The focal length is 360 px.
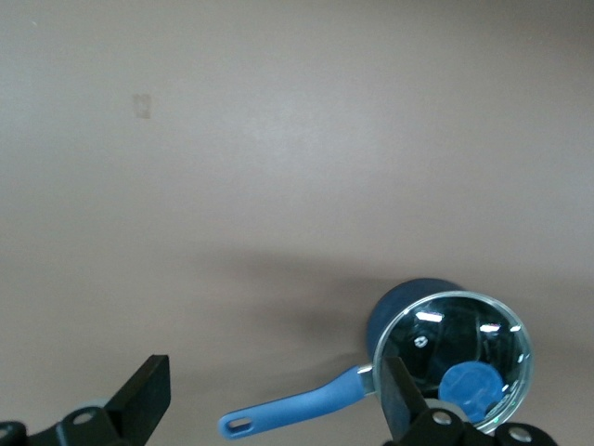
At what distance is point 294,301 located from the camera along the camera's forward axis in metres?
0.469

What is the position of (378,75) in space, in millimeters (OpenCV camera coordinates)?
(96, -185, 438)

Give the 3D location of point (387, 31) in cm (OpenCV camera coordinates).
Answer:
(10.6, -23.7, 43.2)

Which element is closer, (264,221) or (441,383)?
(441,383)

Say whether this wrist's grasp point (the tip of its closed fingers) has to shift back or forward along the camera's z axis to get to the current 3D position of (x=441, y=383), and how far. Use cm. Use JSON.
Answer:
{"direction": "forward", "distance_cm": 17.9}

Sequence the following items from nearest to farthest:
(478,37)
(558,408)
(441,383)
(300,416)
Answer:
1. (441,383)
2. (300,416)
3. (478,37)
4. (558,408)

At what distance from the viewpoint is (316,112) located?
1.456ft

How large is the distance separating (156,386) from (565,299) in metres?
0.517

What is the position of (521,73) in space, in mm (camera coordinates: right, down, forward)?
(270, -187, 434)

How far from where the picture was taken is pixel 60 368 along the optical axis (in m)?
0.485

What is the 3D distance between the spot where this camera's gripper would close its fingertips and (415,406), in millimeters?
69

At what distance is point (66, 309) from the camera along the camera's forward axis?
47.6 cm

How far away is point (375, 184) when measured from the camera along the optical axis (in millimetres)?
452

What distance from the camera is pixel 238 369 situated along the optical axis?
48.1cm

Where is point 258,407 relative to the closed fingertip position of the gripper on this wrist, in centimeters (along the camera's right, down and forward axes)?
(-3.4, 13.2, 22.2)

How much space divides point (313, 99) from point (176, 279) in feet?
0.942

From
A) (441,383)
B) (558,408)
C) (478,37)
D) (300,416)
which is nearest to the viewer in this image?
(441,383)

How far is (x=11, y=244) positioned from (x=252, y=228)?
0.319m

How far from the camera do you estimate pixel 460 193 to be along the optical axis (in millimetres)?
451

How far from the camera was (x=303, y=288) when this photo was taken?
1.533 feet

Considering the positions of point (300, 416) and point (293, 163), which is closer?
point (300, 416)

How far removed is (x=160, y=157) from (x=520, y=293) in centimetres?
49.4

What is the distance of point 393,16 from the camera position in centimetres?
43.0

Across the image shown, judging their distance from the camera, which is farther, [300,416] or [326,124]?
[326,124]

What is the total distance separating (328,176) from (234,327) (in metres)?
0.232

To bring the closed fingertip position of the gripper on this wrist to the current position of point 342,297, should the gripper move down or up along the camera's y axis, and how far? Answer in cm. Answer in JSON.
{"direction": "down", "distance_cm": 3.0}

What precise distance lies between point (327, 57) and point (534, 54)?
9.86 inches
